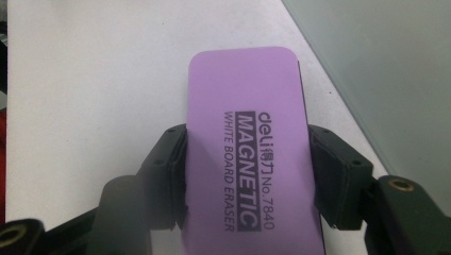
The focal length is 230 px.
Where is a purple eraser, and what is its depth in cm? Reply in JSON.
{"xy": [252, 216], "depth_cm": 7.5}
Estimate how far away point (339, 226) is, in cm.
7.1
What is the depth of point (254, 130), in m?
0.085
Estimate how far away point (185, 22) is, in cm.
15.5
